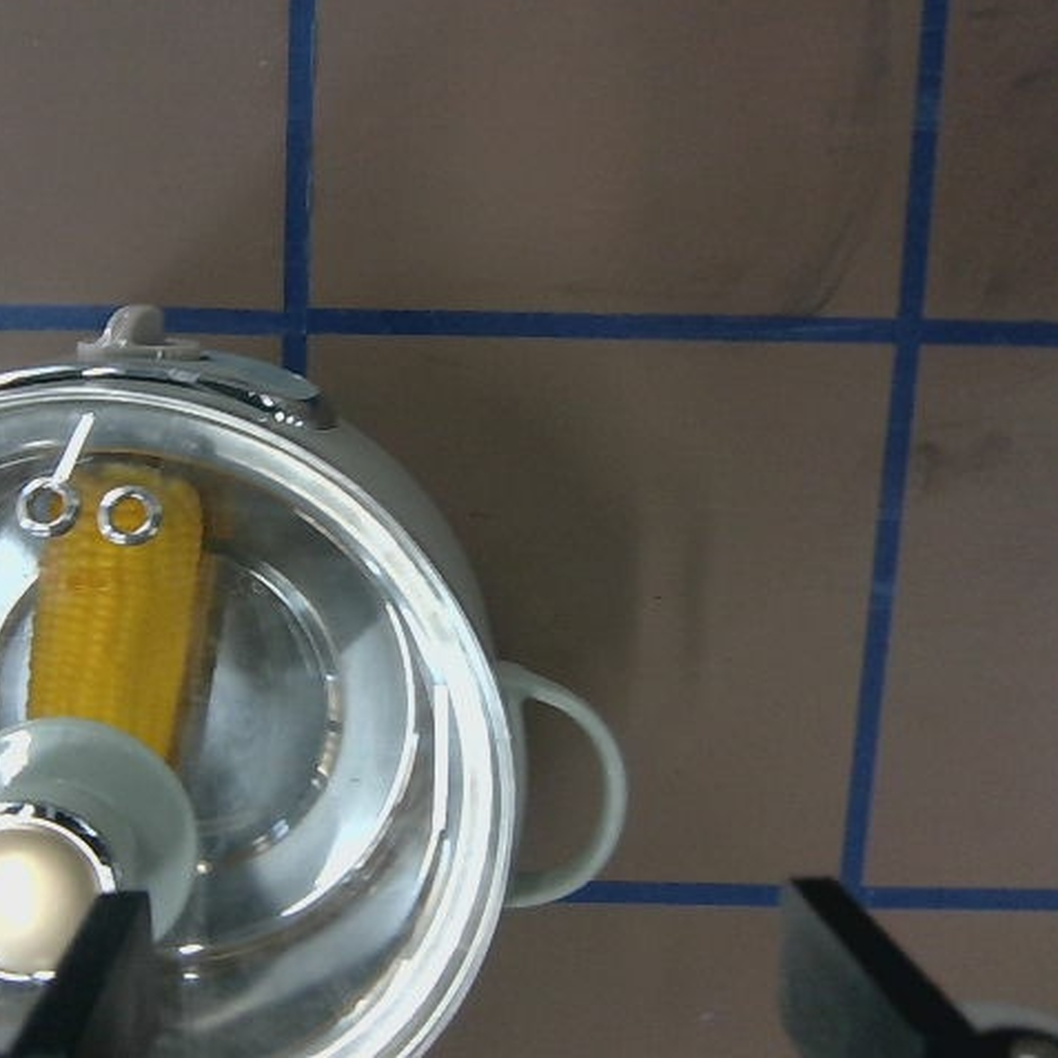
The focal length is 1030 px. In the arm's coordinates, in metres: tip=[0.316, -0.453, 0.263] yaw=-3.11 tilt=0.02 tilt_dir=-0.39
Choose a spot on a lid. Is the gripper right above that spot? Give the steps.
Lid: at (336, 704)
Where the gripper would land: (435, 690)
Error right in the image: about -0.035 m
Error up in the image: about -0.027 m
Image right, in the arm's axes = (cos(yaw), sin(yaw)) = (cos(-3.11), sin(-3.11)) = (-1.000, -0.032)
Image up, in the arm's axes = (-sin(yaw), cos(yaw)) = (0.032, -1.000)
Move = error right * image right + error up * image up = -0.035 * (-1.000, -0.032) + (-0.027) * (0.032, -1.000) = (0.034, 0.028) m
Goal = tip + move = (0.316, -0.453) + (0.034, 0.028) = (0.350, -0.425) m
Distance to move = sqrt(0.034^2 + 0.028^2) = 0.044 m
Lined up (within 0.02 m)? 0.044 >= 0.02, so no
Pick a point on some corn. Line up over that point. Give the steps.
Corn: at (123, 617)
Where the gripper would land: (435, 690)
Error right in the image: about -0.098 m
Error up in the image: about 0.017 m
Image right, in the arm's axes = (cos(yaw), sin(yaw)) = (cos(-3.11), sin(-3.11)) = (-1.000, -0.032)
Image up, in the arm's axes = (-sin(yaw), cos(yaw)) = (0.032, -1.000)
Move = error right * image right + error up * image up = -0.098 * (-1.000, -0.032) + 0.017 * (0.032, -1.000) = (0.099, -0.014) m
Goal = tip + move = (0.316, -0.453) + (0.099, -0.014) = (0.415, -0.467) m
Distance to move = sqrt(0.099^2 + (-0.014)^2) = 0.100 m
Lined up before the move (within 0.02 m)? 0.100 >= 0.02, so no
